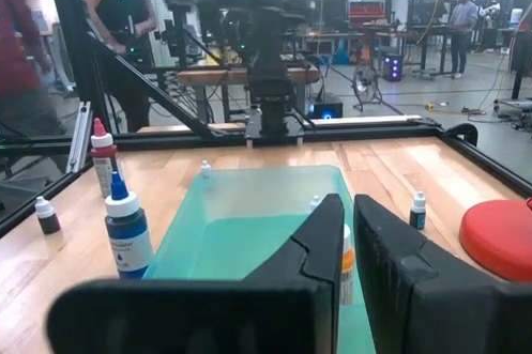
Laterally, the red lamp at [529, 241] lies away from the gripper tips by 0.219 m to the right.
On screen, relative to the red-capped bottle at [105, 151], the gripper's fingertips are lower.
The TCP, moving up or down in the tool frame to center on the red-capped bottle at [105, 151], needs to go 0.065 m down.
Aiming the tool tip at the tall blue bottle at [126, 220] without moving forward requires 0.163 m to the left and 0.087 m down.
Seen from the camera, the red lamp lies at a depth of 0.368 m.
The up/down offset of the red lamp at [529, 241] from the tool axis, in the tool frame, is 0.152 m down.
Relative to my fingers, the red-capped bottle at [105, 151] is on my left.
